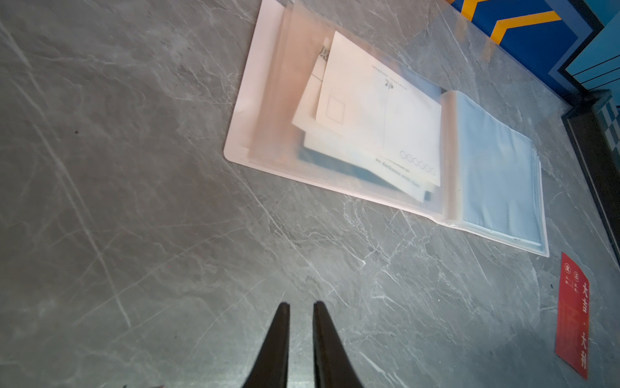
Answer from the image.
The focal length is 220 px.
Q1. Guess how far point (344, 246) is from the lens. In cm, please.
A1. 18.6

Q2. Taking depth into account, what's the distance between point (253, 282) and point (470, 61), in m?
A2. 0.404

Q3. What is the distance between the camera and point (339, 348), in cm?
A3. 6.8

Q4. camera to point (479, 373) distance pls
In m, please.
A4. 0.228

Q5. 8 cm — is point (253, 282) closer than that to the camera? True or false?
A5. False

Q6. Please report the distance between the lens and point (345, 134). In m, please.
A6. 0.178

